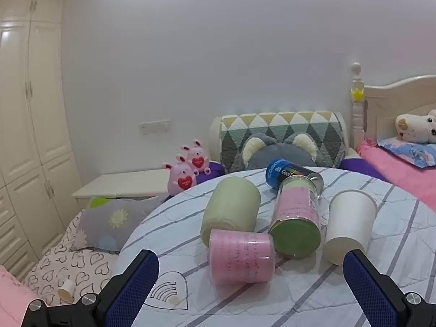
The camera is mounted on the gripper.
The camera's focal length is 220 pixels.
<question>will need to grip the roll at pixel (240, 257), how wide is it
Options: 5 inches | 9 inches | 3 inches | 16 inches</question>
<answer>3 inches</answer>
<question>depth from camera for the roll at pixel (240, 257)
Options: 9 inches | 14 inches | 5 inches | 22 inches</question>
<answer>9 inches</answer>
